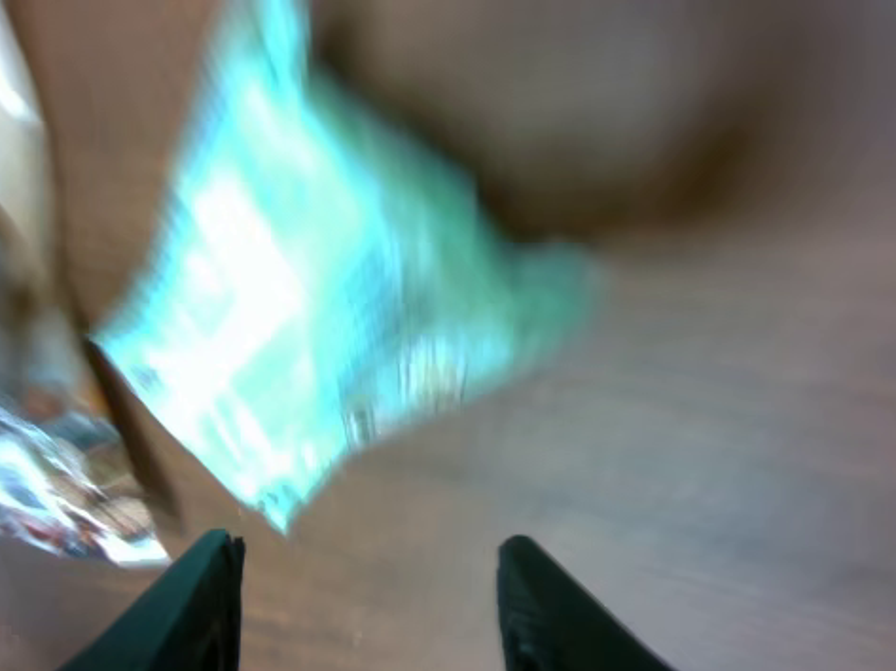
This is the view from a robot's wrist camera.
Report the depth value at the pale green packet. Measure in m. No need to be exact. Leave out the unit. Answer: 0.12
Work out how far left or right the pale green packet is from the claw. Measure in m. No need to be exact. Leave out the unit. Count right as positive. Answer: -0.01
